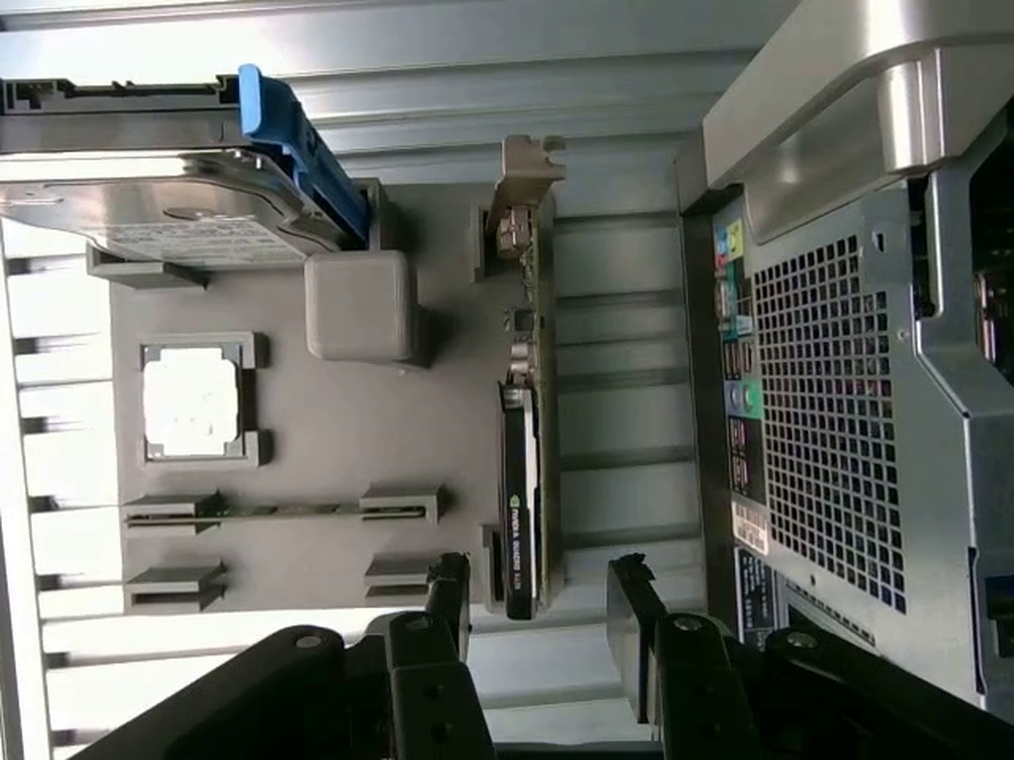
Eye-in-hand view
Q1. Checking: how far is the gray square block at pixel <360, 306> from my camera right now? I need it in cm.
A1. 16.7 centimetres.

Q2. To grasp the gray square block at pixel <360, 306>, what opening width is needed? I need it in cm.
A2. 2.9 centimetres.

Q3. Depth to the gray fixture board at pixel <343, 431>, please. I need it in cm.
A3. 30.8 centimetres.

